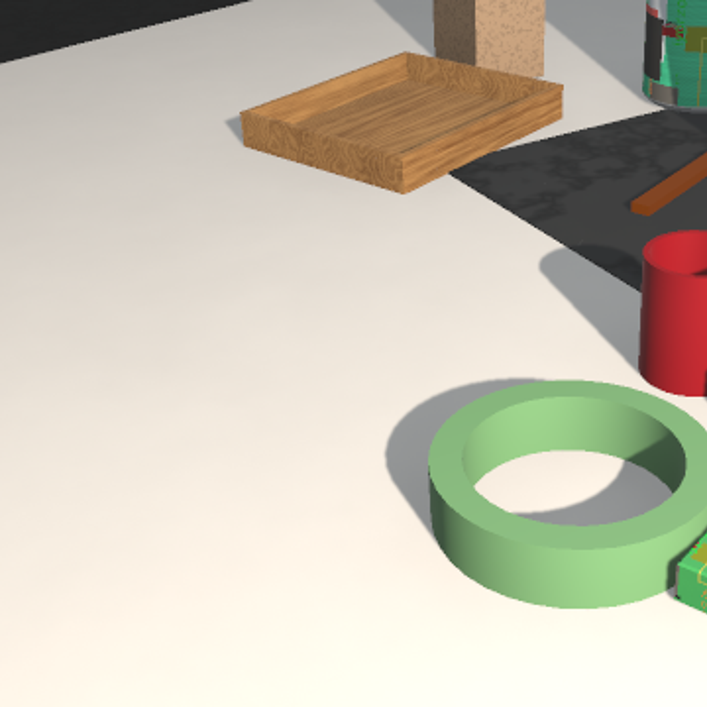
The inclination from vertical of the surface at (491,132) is 0°.
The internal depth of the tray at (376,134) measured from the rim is 2 cm.
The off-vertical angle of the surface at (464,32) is 0°.
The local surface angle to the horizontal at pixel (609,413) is 89°.
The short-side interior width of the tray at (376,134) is 13 cm.
